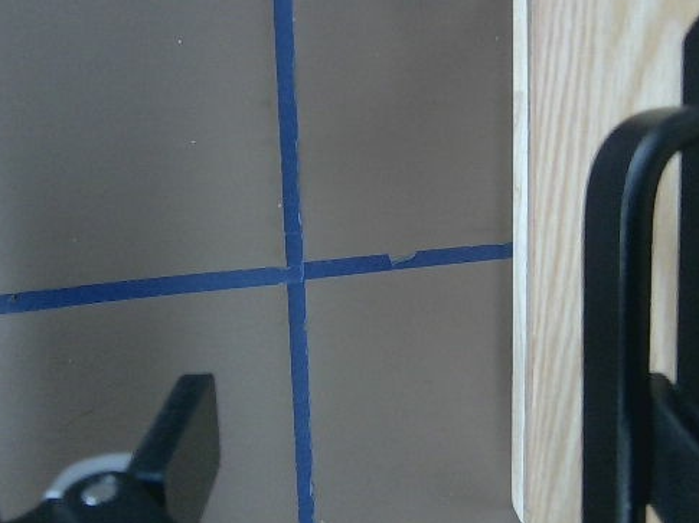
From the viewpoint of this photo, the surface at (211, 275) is 0.354 meters away.
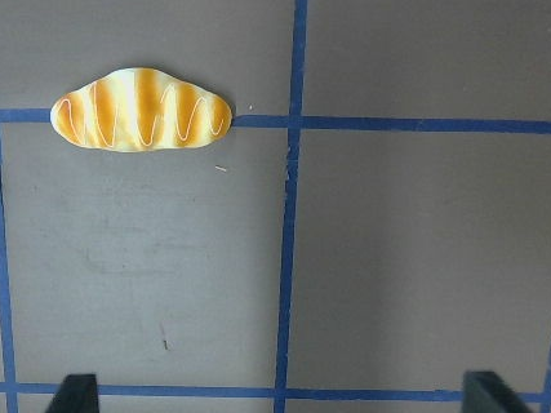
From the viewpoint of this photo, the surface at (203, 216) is 0.494 meters away.
